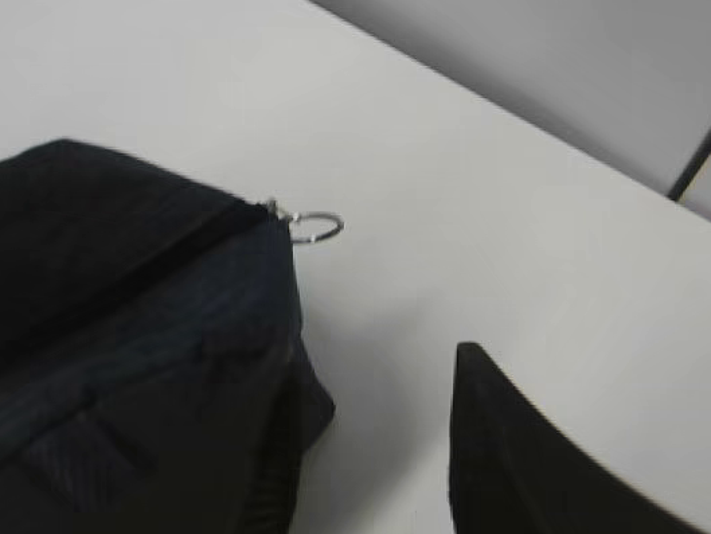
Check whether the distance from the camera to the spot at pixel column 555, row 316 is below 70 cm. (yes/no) Yes
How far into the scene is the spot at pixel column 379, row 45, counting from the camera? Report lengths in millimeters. 433 mm
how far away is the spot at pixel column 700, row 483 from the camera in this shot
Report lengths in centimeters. 30.1 cm
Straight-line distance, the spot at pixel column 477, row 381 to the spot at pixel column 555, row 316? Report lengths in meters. 0.255 m
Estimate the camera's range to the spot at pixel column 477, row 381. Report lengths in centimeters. 10.1 cm
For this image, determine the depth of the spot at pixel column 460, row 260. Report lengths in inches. 14.2 in
